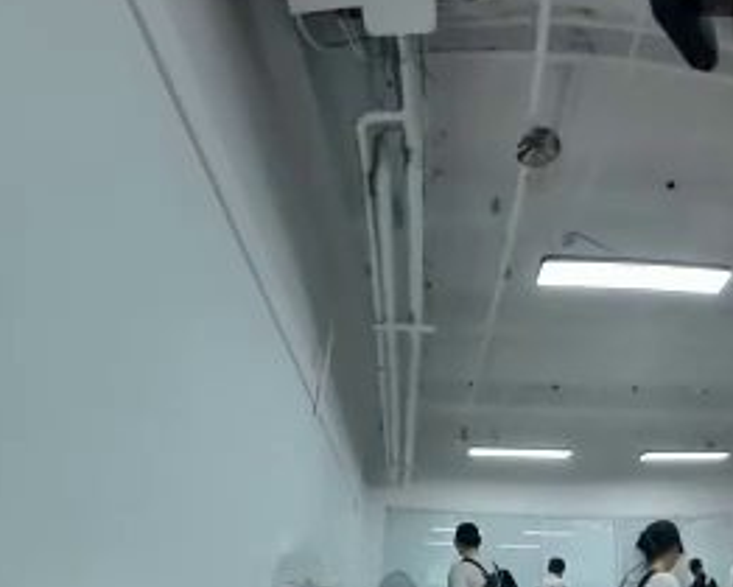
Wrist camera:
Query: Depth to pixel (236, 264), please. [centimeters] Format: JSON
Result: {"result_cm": 136.2}
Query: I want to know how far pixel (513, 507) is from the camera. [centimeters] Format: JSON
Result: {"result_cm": 487.2}
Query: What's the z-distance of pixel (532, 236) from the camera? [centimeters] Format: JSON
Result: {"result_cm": 335.4}
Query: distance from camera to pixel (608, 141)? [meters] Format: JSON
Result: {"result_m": 2.675}
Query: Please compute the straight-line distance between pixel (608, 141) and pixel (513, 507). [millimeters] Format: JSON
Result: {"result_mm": 4280}
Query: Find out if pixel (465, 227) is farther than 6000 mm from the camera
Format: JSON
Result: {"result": false}
